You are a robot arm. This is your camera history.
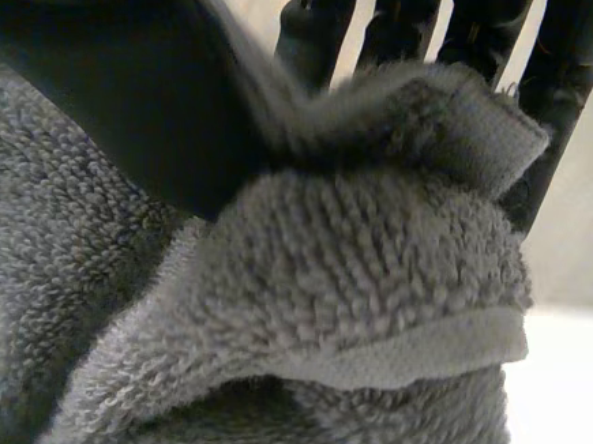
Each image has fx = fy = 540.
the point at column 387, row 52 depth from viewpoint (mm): 137
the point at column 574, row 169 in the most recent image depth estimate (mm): 545
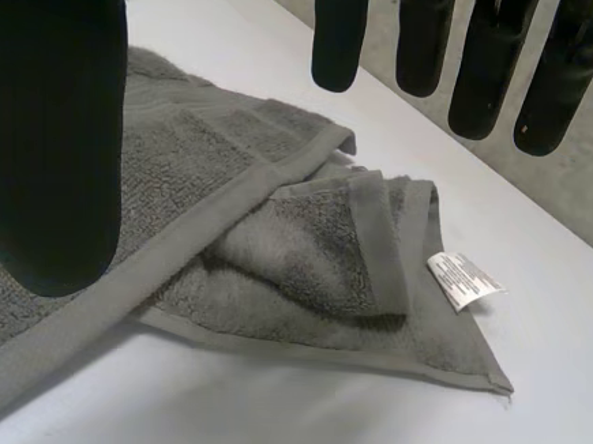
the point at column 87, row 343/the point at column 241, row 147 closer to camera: point at column 87, row 343
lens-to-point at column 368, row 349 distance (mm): 267
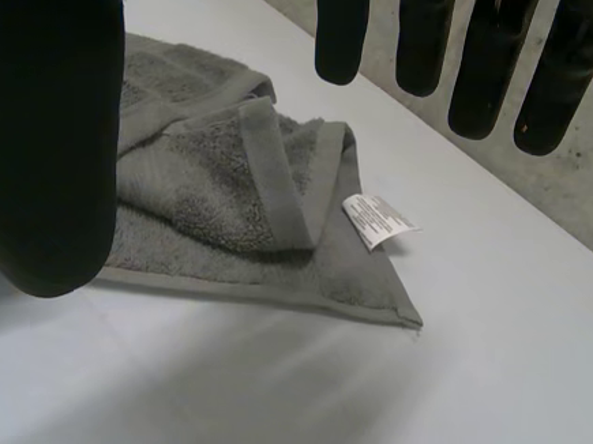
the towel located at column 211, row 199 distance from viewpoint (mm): 260
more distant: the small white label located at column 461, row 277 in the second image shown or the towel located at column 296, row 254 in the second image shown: small white label
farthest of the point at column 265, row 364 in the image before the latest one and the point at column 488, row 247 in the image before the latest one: point at column 488, row 247 in the image before the latest one
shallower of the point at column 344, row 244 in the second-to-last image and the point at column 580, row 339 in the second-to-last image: point at column 344, row 244 in the second-to-last image
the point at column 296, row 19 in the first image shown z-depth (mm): 147
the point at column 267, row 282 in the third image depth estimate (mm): 265
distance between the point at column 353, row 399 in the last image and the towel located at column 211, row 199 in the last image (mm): 114
